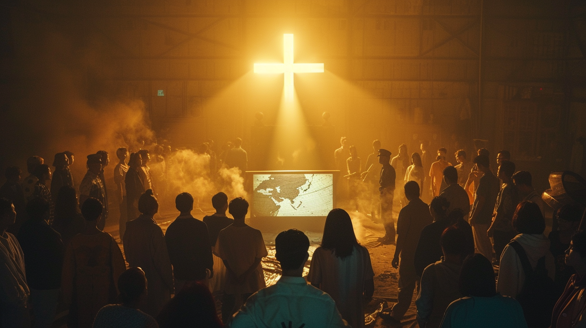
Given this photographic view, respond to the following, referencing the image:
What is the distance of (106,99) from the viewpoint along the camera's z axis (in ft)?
60.1

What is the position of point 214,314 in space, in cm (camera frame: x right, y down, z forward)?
(-46, 88, 289)

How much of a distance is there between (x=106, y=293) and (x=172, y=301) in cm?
161

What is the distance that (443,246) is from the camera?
3709 mm

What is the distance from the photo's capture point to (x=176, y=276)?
15.7 ft

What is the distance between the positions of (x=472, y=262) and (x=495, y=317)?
12.5 inches

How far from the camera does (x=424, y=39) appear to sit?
1867cm

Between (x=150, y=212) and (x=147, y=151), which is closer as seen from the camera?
(x=150, y=212)

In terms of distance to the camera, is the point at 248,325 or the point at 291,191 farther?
the point at 291,191

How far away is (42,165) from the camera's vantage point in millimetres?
6863

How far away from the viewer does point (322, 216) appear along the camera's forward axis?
9516mm

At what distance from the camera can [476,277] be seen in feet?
9.13

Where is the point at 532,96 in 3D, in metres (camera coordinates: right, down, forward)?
(8.83, -2.50, 18.27)

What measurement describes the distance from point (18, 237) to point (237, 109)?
47.6 ft

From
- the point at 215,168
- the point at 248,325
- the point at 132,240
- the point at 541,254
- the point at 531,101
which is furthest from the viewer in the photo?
the point at 531,101

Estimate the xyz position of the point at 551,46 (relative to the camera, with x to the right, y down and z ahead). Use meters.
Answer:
(9.52, -4.31, 18.19)

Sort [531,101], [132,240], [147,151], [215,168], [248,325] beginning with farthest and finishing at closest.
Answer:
[531,101], [215,168], [147,151], [132,240], [248,325]

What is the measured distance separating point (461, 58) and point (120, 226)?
14479 millimetres

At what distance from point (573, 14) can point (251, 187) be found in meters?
14.9

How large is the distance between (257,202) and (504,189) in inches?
181

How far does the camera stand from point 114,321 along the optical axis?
287cm

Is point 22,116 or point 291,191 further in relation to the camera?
point 22,116

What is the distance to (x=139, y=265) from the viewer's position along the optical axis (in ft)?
15.3
